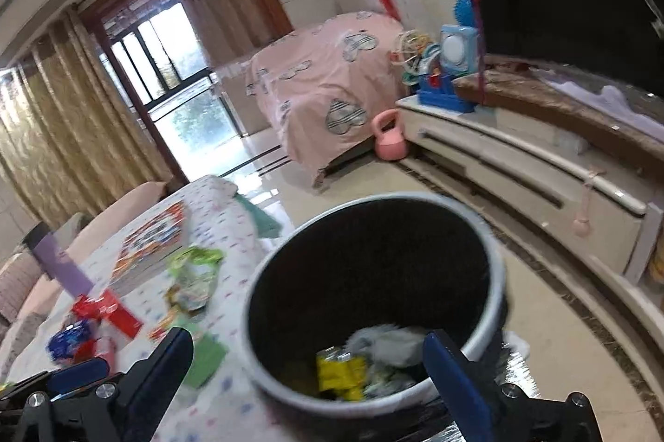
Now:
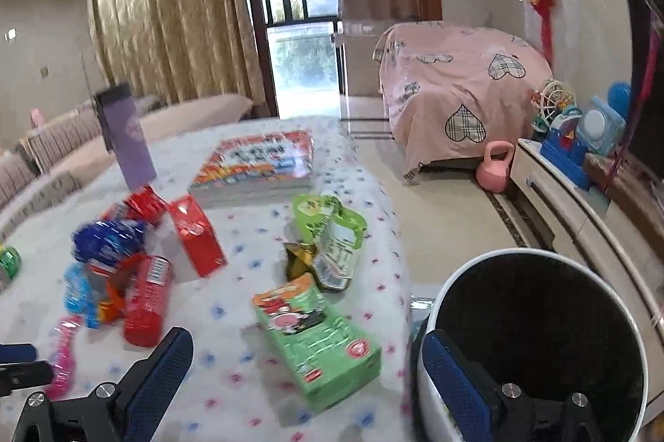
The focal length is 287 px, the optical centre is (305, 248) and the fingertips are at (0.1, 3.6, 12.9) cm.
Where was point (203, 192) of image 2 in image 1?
[119, 283]
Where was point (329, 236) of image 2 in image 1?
[188, 276]
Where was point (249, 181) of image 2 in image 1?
[145, 260]
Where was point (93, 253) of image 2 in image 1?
[63, 355]
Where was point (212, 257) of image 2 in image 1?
[132, 324]
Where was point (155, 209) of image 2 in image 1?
[92, 308]
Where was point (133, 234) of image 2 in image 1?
[82, 329]
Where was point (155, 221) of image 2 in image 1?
[96, 318]
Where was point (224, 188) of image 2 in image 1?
[130, 273]
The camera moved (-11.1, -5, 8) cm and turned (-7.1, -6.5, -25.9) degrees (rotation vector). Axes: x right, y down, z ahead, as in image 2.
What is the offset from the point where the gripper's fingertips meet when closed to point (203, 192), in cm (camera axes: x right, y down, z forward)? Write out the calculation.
Match in image 1: (119, 283)
Lens distortion: too large to triangulate
Depth ≈ 33.6 cm
Right of the camera ≈ -12.7 cm
Down from the camera ≈ -7.0 cm
From the fingertips = (right, down, depth) - fingertips = (-12.7, -7.0, 33.6) - (0.1, 3.6, 12.9) = (-12.8, -10.6, 20.7) cm
Between the fingers? no
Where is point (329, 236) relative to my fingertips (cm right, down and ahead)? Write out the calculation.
Match in image 1: (188, 276)
Lens distortion: too large to triangulate
Depth ≈ 24.0 cm
Right of the camera = (x - centre x) * depth / focal length = (329 - 305) * 24.0 / 287 = 2.0 cm
Down from the camera = (y - centre y) * depth / focal length = (236 - 248) * 24.0 / 287 = -1.0 cm
From the fingertips = (right, down, depth) - fingertips = (2.0, -1.0, 24.0) - (0.1, 3.6, 12.9) = (1.9, -4.6, 11.1) cm
Between the fingers? no
